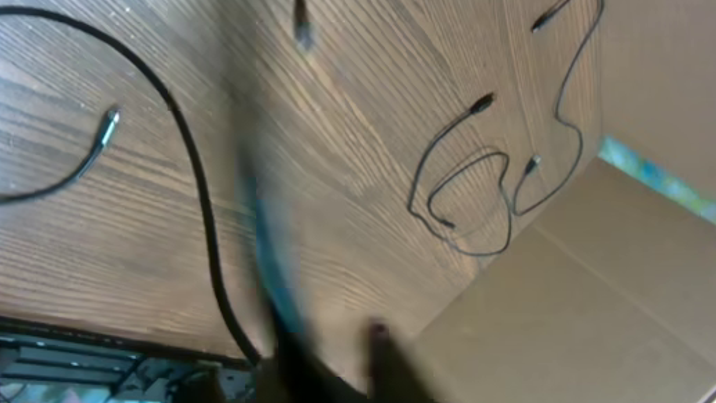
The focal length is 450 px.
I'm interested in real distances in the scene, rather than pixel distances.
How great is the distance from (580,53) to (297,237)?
0.531m

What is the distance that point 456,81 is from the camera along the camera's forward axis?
567mm

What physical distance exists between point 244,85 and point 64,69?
0.140m

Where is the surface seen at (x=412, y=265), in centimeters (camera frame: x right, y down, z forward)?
(9.4, 11.1, 80.2)

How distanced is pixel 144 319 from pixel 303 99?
0.997 feet

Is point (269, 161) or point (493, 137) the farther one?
point (493, 137)

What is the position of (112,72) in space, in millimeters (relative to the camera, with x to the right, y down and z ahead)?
(-184, -97, 328)

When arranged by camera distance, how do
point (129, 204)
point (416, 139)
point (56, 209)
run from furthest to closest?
point (416, 139) → point (129, 204) → point (56, 209)

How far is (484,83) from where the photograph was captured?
0.604m

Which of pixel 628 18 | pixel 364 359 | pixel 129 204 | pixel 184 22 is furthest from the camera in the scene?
pixel 364 359

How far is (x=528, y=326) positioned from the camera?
0.957 m

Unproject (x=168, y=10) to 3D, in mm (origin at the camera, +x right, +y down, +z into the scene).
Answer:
(-141, -142, 324)

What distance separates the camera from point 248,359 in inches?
26.30

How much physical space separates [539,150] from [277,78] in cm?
57.6

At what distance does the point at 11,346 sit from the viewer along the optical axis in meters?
0.401

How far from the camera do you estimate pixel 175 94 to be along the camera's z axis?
1.203 feet

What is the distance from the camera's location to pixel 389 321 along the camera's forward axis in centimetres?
89.4

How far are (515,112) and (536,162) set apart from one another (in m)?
0.186

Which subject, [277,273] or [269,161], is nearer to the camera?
[269,161]

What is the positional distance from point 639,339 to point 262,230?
30.25 inches

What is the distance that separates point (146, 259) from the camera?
453 mm

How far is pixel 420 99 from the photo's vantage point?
55.0 centimetres

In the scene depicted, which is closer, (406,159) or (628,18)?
(406,159)
